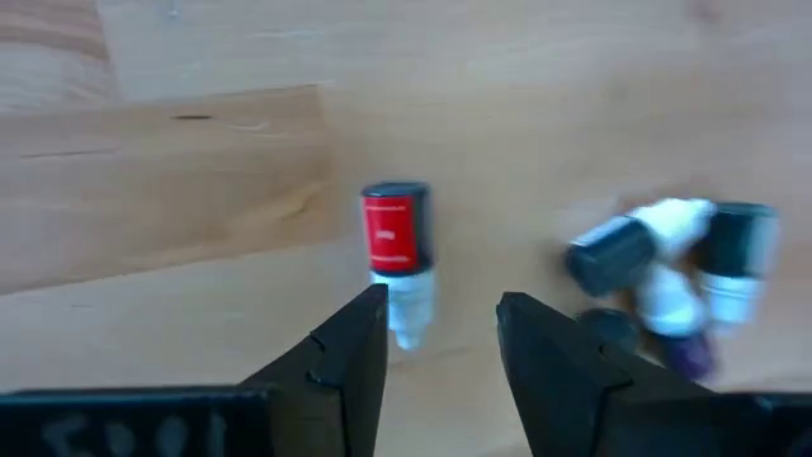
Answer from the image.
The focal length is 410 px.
With the gripper as reference, the red bottle at (395, 259) sits to the left.
To line the gripper up with the red bottle at (395, 259) in its own frame, it must move 0.9 centimetres up.
